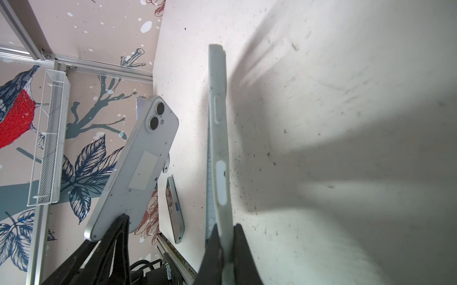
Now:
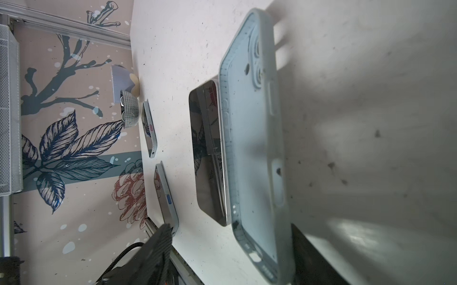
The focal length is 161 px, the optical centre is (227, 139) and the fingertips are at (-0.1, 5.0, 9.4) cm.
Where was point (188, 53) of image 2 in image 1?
[193, 86]
